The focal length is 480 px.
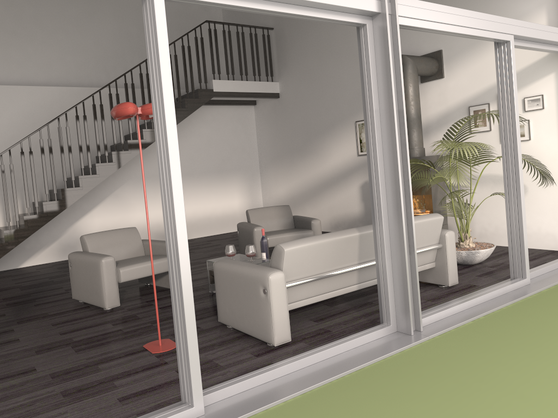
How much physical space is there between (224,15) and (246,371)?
9.83 meters

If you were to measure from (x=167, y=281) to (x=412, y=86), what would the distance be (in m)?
3.96

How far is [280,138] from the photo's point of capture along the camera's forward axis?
32.5 ft

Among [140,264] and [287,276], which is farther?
[140,264]

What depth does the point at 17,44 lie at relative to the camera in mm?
8880

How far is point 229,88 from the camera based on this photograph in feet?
30.0

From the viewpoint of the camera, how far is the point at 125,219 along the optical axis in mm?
8962

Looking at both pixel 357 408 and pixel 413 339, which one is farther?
pixel 413 339

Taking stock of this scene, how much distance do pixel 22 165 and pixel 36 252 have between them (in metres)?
1.74

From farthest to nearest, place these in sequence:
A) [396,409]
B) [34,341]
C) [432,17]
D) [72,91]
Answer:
1. [72,91]
2. [34,341]
3. [432,17]
4. [396,409]

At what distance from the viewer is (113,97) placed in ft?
29.1

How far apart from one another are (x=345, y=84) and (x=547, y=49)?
12.6 ft

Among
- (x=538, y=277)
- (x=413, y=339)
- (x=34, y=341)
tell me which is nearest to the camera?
(x=413, y=339)

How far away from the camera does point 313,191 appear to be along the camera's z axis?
9.23 meters

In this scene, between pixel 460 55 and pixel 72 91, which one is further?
pixel 72 91

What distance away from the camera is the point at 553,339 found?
3064mm

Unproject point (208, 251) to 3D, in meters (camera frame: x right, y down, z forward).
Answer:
(-1.16, 1.00, 7.94)

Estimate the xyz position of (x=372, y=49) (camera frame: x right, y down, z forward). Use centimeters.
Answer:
(64, -96, 331)

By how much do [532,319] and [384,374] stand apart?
1398 mm

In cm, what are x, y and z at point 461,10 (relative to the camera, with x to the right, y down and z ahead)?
(143, -140, 377)

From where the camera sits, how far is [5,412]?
8.95 ft

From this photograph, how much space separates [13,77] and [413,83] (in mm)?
7107

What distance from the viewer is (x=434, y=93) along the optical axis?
22.3ft
